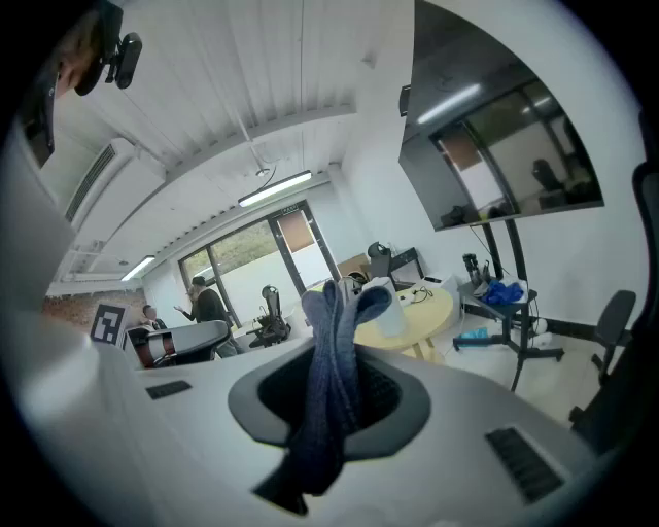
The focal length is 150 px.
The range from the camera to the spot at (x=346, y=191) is 2.73 m.
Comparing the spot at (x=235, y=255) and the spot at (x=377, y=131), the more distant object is the spot at (x=235, y=255).
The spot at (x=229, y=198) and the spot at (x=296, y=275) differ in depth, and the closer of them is the spot at (x=229, y=198).
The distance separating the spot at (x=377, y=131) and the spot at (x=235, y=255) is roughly 3.29 m.
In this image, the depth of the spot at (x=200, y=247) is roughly 2.81 m.
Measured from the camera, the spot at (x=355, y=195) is 2.62 m away.
